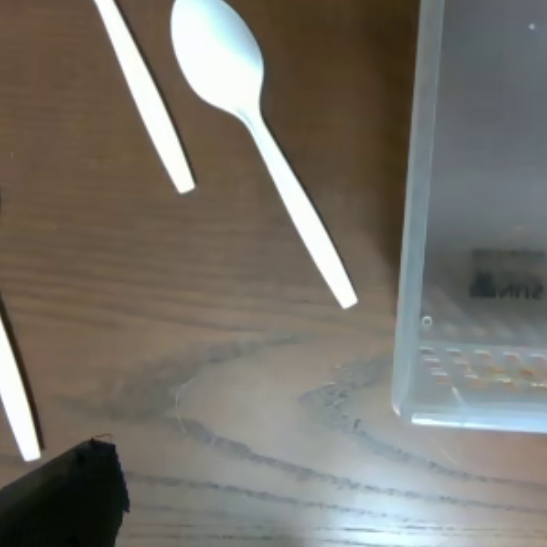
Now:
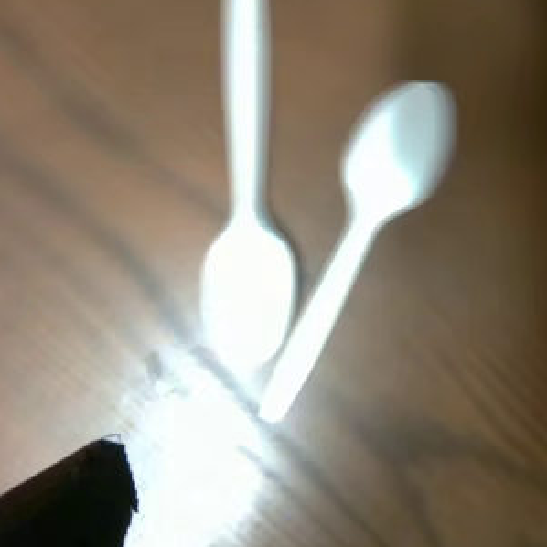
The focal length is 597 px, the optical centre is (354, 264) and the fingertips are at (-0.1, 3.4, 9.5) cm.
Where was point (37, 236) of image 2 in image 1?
out of view
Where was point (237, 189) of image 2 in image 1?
out of view
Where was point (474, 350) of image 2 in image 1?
[137, 283]
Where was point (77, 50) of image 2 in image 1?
out of view
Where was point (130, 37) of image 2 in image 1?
out of view
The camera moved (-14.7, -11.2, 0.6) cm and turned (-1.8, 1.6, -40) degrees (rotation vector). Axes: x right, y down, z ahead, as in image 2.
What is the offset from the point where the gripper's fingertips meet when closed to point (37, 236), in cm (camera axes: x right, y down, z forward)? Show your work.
Match in image 1: out of view, so can't triangulate
Depth ≈ 27.1 cm
Right of the camera = (x − centre x) × depth / focal length = (37 − 354) × 27.1 / 597 = -14.4 cm
Down from the camera = (y − centre y) × depth / focal length = (236 − 264) × 27.1 / 597 = -1.3 cm
From the fingertips = (right, down, depth) − fingertips = (-14.4, -1.3, 27.1) − (-0.1, 3.4, 9.5) = (-14.3, -4.7, 17.6) cm
Would closing now pinch that exact spot? no
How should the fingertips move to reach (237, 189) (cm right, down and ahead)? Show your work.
Match in image 1: out of view, so can't triangulate
Depth ≈ 26.9 cm
Right of the camera = (x − centre x) × depth / focal length = (237 − 354) × 26.9 / 597 = -5.3 cm
Down from the camera = (y − centre y) × depth / focal length = (189 − 264) × 26.9 / 597 = -3.4 cm
From the fingertips = (right, down, depth) − fingertips = (-5.3, -3.4, 26.9) − (-0.1, 3.4, 9.5) = (-5.2, -6.8, 17.4) cm
Would closing now pinch that exact spot? no
